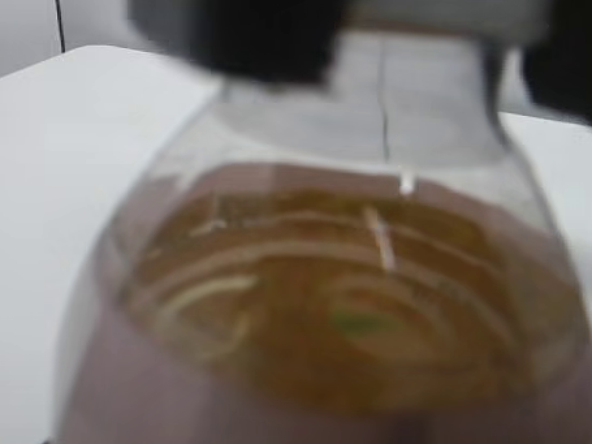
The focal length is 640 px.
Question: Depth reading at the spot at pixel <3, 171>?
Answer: ~45.1 centimeters

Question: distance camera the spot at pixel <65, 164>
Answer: ~46.6 centimeters

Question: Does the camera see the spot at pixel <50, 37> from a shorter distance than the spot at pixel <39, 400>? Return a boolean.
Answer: false

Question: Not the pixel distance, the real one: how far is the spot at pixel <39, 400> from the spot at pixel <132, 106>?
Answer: ~34.8 centimeters

